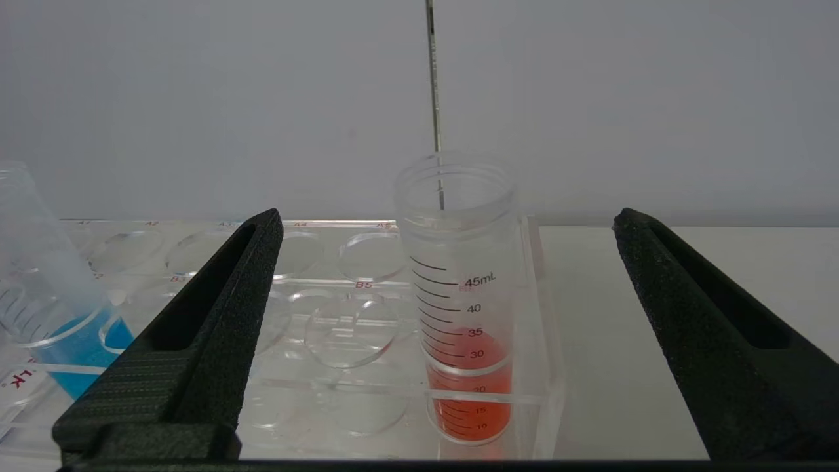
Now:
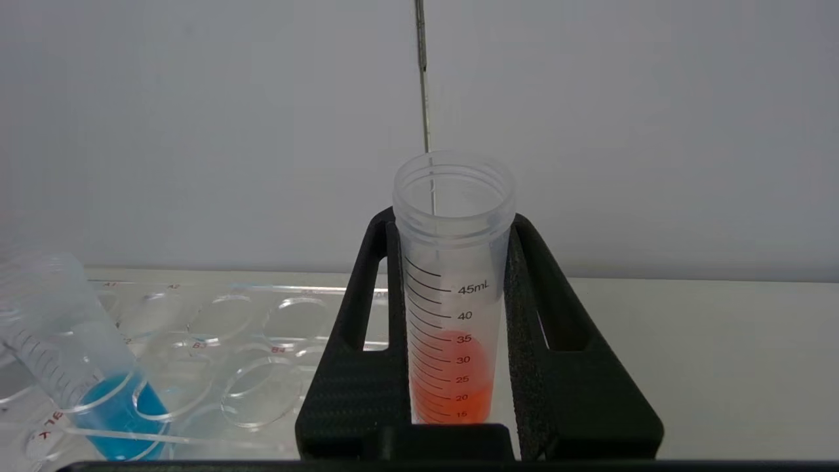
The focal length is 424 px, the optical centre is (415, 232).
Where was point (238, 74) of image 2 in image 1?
out of view
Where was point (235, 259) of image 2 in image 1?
[219, 194]
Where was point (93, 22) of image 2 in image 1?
out of view
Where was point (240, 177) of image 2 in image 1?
[220, 97]
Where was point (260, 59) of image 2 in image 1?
out of view
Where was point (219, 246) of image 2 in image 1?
[201, 180]
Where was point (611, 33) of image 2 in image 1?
out of view
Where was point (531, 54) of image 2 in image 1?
out of view
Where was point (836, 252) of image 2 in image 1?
out of view
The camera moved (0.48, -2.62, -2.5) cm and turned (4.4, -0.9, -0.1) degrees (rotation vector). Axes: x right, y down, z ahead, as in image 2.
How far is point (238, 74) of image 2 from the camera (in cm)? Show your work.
In image 1: out of view, so can't triangulate
Depth ≈ 26.2 cm
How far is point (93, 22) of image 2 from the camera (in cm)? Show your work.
In image 1: out of view, so can't triangulate
Depth ≈ 25.3 cm
